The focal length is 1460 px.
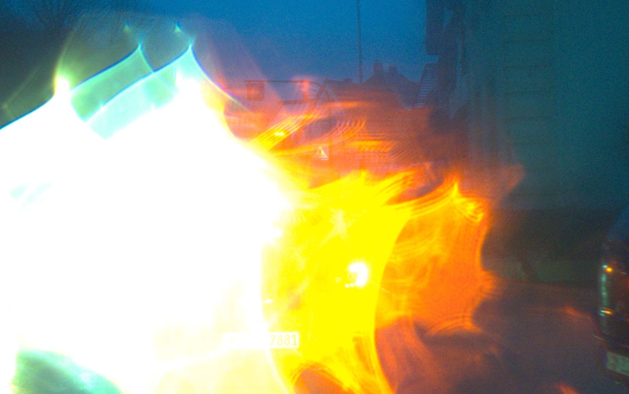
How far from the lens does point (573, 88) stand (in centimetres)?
2151

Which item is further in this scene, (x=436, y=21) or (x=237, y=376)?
(x=436, y=21)

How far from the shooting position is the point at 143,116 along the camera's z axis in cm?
7705

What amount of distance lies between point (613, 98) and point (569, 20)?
1.30m

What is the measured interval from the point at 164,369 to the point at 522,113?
1289 cm

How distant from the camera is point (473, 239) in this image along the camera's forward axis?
2459 cm

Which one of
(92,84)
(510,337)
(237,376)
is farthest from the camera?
(92,84)

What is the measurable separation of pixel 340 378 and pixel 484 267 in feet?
46.0

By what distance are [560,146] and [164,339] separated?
12.9 m

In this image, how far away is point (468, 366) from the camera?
1210cm

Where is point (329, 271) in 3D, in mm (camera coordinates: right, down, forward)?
(101, 493, 9731)

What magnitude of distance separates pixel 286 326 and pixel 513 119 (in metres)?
14.0

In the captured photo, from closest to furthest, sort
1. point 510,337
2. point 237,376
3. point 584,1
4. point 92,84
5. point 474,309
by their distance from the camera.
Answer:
point 237,376 → point 510,337 → point 474,309 → point 584,1 → point 92,84

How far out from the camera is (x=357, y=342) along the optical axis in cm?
967

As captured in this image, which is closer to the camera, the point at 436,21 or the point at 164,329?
the point at 164,329

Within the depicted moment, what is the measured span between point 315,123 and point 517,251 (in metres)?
48.2

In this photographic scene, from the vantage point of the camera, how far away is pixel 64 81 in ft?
174

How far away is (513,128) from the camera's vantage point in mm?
23147

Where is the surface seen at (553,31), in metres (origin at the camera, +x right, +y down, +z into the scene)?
(3.53, -2.42, 21.60)

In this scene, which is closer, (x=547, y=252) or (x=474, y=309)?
(x=474, y=309)

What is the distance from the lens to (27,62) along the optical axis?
127ft

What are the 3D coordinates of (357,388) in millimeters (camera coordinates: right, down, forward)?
(288, 1257, 9639)

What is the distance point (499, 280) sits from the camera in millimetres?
20504
